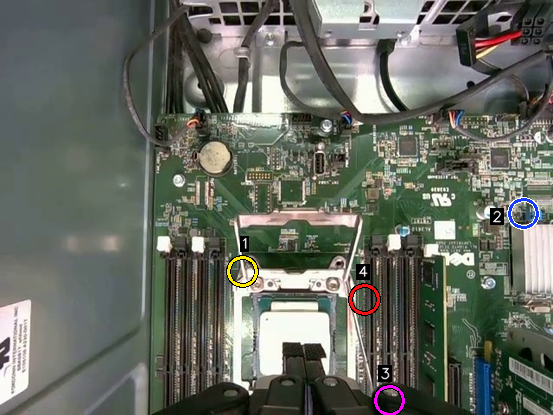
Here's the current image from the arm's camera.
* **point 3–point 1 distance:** 13.3 cm.
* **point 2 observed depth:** 21.3 cm.
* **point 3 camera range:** 9.1 cm.
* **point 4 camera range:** 21.1 cm.
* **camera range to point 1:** 21.3 cm.
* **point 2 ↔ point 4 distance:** 11.5 cm.
